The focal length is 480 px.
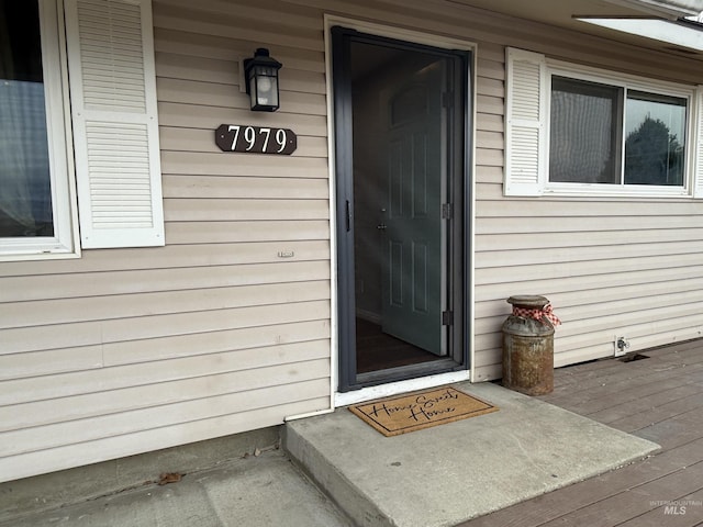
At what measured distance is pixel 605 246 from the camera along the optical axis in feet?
11.8

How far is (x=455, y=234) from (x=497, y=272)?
40 cm

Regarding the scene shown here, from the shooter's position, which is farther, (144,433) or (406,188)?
(406,188)

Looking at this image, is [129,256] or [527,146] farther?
[527,146]

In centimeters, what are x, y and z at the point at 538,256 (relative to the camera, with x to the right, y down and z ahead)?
(128, -5, 327)

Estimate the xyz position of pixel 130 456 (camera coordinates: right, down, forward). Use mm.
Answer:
(-1010, 879, 2178)

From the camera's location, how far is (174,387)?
223 centimetres

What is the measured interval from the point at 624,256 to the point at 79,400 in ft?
12.2

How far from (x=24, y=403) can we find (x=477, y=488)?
1872 millimetres

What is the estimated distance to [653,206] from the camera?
3.82m

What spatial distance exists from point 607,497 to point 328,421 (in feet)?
4.21

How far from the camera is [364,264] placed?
14.4 feet

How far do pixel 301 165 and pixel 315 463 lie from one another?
1449mm

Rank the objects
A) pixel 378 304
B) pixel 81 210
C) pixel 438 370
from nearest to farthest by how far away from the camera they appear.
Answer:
pixel 81 210
pixel 438 370
pixel 378 304

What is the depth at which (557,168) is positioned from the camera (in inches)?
132

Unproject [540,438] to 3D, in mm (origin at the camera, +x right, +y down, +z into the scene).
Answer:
(895, 827, 2254)

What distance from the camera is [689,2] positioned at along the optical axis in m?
2.26

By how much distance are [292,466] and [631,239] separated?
305 cm

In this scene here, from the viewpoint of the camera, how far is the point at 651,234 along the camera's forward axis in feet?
12.6

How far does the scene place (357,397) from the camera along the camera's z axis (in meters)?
2.69

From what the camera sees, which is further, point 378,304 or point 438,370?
point 378,304

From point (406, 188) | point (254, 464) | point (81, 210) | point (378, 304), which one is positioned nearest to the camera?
point (81, 210)

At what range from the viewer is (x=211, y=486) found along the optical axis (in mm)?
2203
